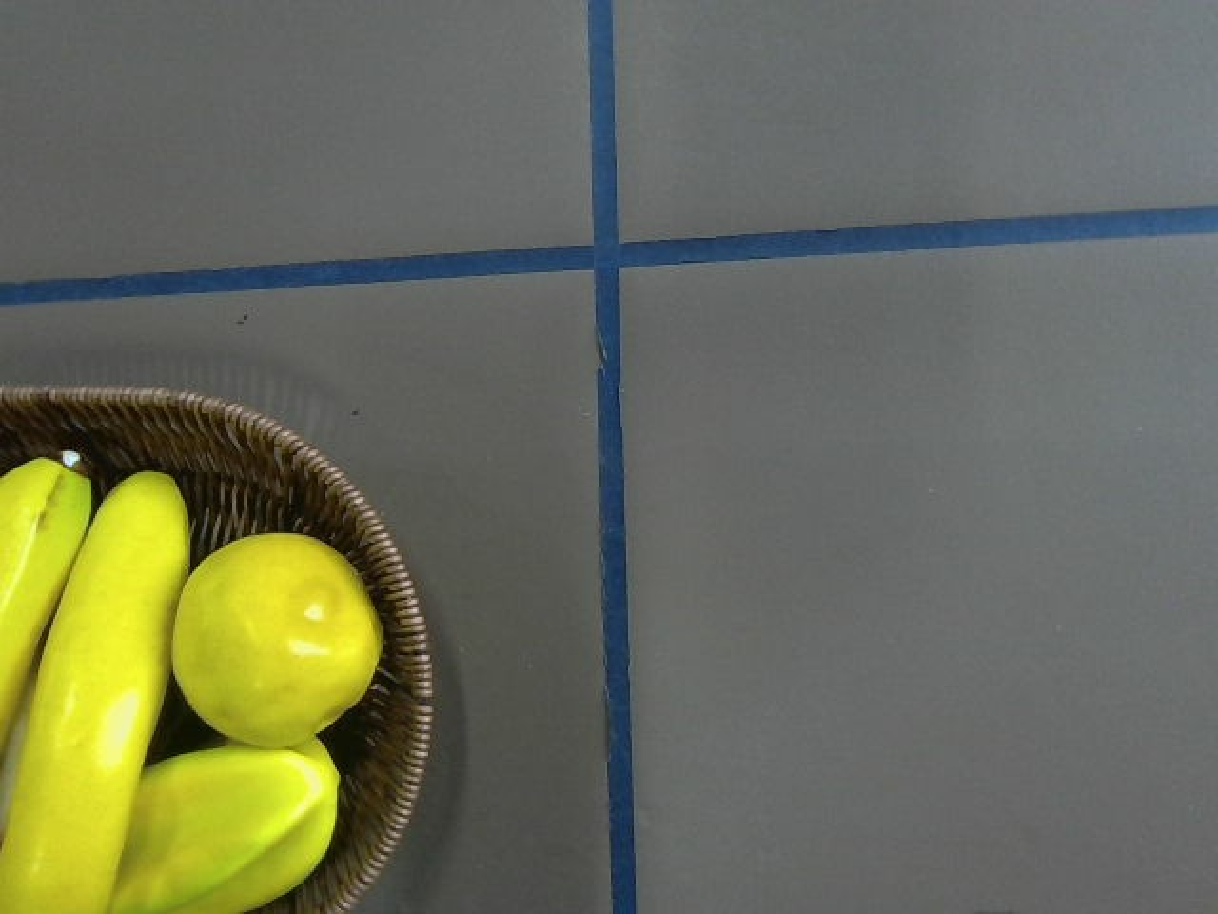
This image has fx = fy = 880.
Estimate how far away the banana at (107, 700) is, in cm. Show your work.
Actual span ≈ 4.1 cm
Edge pixels: (35, 682), (158, 713)
Span in pixels = √((158 − 35)² + (713 − 682)²) = 127 px
Distance from the camera = focal length × actual span / span in pixels = 880 × 4.1 / 127 = 28.4 cm
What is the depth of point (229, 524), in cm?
37.5
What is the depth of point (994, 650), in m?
0.346
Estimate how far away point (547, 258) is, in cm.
36.6
